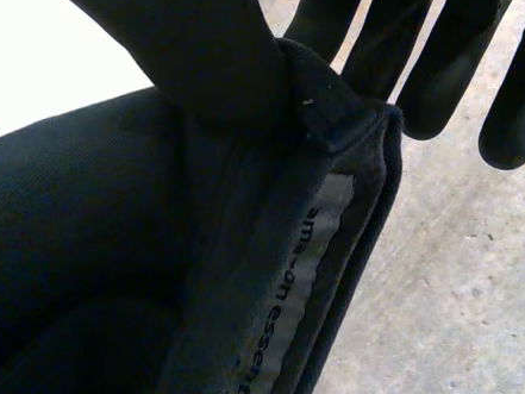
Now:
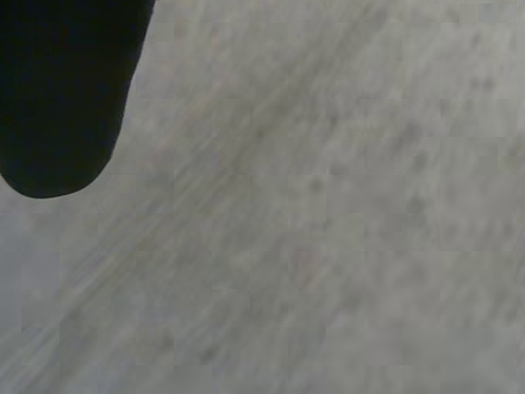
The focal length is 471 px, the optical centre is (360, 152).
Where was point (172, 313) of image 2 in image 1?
[376, 377]
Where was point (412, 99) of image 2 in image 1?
out of view
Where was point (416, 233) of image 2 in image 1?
out of view
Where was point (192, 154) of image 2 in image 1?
[385, 260]
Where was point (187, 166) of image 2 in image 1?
[383, 269]
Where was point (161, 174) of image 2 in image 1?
[365, 274]
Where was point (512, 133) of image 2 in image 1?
out of view
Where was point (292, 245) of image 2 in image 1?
[459, 337]
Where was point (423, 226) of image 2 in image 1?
out of view
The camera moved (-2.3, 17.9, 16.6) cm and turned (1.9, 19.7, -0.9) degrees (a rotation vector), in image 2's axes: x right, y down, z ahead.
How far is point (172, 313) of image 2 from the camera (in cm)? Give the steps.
Match in image 1: (376, 377)
Lens distortion: small
With the camera's turn undone = (376, 377) rotated by (-1.9, -19.7, 0.9) degrees = (204, 408)
Parallax in y = 408 - 313 = 95 px
Pixels from centre = 408 - 152 = 256 px
Depth = (focal length * move down - pixels from centre * move ahead) / parallax = (471 * 17.9 - 256 * 16.6) / 95 = (8430.9 - 4249.6) / 95 = 4181.3 / 95 = 44.0 cm
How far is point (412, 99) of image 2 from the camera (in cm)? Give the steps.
Match in image 1: out of view, so can't triangulate
Depth ≈ 53.6 cm
